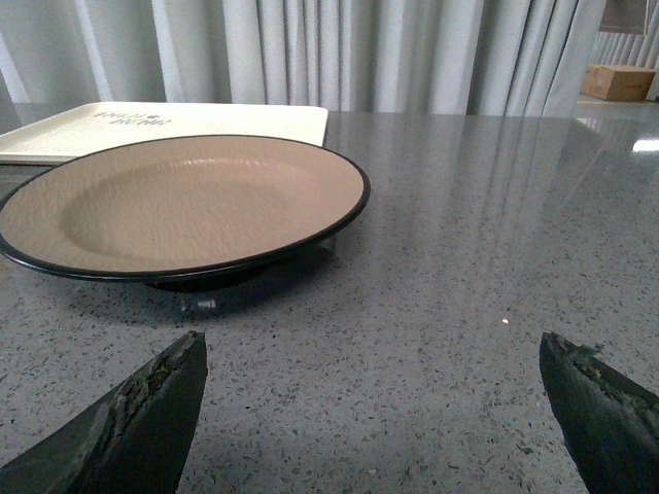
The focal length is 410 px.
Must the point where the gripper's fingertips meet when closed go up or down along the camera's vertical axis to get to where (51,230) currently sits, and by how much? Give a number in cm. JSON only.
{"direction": "up", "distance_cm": 3.4}

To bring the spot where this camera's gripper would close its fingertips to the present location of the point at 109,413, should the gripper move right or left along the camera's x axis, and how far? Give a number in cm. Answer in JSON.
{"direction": "left", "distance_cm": 4.6}

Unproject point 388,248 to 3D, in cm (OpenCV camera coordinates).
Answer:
(4.1, -0.2, 28.7)

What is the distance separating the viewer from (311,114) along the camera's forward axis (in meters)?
0.61

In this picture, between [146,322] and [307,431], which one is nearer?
[307,431]

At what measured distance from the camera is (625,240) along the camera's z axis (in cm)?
30.5

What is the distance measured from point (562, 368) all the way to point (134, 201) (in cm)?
27.6

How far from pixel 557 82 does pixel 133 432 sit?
0.77 metres

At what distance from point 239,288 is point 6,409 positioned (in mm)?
118

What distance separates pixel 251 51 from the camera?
2.044 ft

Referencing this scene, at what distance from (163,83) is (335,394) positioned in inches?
27.12

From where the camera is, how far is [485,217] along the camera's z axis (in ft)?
1.10

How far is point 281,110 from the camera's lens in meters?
0.63

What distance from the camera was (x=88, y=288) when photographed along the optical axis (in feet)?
0.78

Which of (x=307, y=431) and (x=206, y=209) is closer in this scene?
(x=307, y=431)

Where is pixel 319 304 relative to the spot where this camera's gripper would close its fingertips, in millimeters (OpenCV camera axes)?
(-14, 7, 131)

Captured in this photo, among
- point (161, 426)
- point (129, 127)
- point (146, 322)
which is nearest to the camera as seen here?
point (161, 426)

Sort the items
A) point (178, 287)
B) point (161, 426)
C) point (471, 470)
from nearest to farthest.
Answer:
point (161, 426), point (471, 470), point (178, 287)

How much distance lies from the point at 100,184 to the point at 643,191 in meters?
0.47

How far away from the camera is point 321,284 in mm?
247

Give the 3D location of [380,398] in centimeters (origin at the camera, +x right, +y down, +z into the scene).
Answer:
(2.2, 6.3, 17.5)

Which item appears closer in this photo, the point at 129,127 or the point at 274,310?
the point at 274,310

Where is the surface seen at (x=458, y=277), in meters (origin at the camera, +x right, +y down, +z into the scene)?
(0.081, 0.016, 0.258)

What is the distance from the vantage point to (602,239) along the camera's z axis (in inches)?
12.06

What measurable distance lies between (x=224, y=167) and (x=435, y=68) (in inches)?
18.87

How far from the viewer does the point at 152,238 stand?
0.823ft

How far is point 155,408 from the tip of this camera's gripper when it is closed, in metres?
0.05
